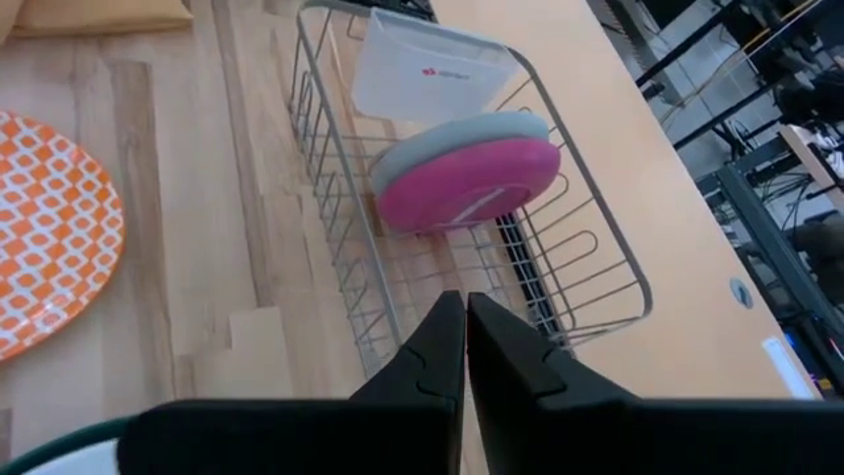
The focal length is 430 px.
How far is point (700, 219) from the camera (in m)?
1.035
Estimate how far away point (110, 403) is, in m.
0.301
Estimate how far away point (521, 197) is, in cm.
45.3
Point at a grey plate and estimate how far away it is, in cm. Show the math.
Position in the image: (455, 137)
Opposite edges: (371, 171), (538, 117)
Size in the image = sqrt((538 - 371)**2 + (171 - 117)**2) = 176 px
True size ~ 16.6 cm
Depth = focal length * true size / size in the image = 430 * 16.6 / 176 = 40.6 cm
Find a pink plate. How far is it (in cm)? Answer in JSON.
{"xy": [468, 182], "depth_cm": 38.5}
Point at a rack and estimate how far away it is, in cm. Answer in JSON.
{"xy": [580, 251], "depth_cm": 68.6}
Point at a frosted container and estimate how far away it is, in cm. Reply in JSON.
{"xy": [429, 66], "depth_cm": 46.1}
